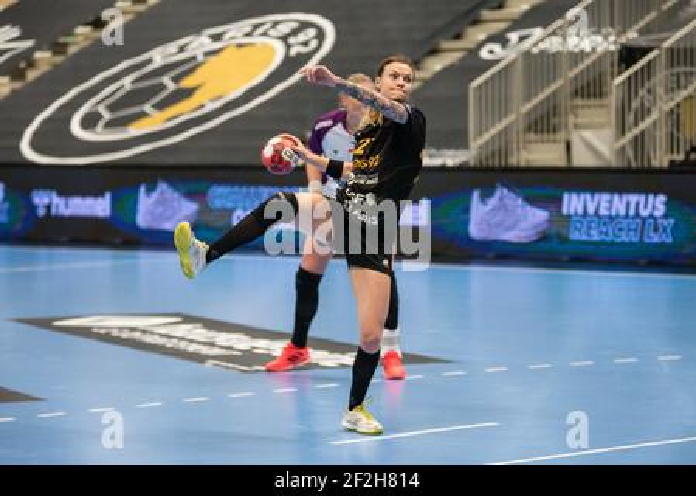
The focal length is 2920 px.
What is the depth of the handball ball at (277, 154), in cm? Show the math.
Endpoints: (279, 135), (279, 174)
Real span ~ 23.6 cm
Span in the image = 174 - 135 = 39 px
Depth = focal length * real span / span in the image = 2920 * 23.6 / 39 = 1767.0 cm
